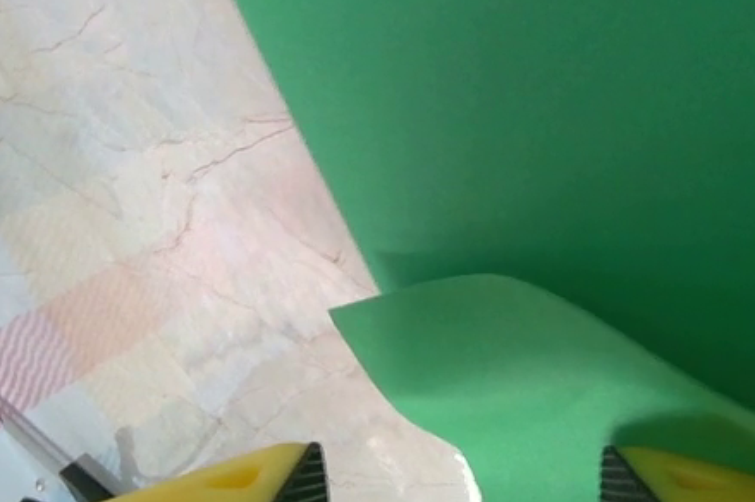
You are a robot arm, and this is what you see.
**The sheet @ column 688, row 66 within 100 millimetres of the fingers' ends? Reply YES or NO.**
YES

